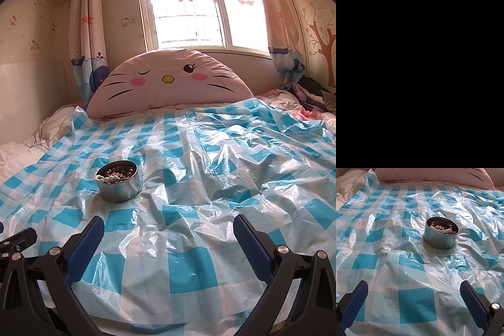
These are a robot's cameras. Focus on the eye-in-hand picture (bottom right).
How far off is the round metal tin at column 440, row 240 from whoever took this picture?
29.1 centimetres.
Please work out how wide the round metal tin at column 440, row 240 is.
8.9 centimetres.
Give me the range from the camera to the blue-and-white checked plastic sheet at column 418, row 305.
15.9 centimetres.
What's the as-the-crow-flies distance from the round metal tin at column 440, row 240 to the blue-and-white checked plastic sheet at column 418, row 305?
18.2 centimetres.
